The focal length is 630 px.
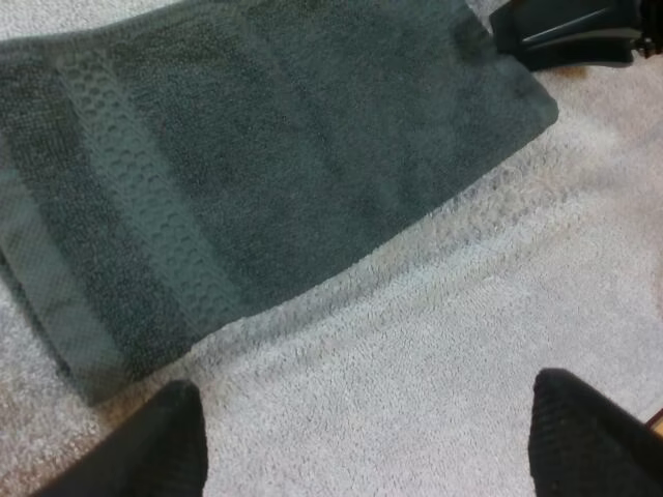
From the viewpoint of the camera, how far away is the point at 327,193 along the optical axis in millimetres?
323

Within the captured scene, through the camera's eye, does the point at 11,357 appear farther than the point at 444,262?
No

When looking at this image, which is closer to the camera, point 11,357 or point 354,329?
point 11,357

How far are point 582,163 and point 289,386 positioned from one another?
0.811 ft

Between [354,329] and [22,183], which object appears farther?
[354,329]

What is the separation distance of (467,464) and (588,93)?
259 millimetres

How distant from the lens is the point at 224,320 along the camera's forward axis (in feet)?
0.94

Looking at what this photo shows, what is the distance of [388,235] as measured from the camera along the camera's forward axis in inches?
13.17

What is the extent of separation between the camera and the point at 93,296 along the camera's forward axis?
26.4 cm

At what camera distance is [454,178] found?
1.167 feet

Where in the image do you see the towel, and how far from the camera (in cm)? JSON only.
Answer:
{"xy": [260, 167], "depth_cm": 31.0}

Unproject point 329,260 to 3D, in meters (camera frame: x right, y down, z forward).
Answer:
(-0.008, 0.000, 0.316)

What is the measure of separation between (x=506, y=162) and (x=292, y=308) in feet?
0.55

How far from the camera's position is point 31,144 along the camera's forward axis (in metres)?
0.27

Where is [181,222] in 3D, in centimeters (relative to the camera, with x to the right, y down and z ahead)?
(-7.4, -1.7, 28.7)

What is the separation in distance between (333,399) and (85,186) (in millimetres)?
148

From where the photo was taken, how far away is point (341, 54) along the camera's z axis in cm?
34.1

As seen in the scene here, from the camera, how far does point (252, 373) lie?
0.947 ft
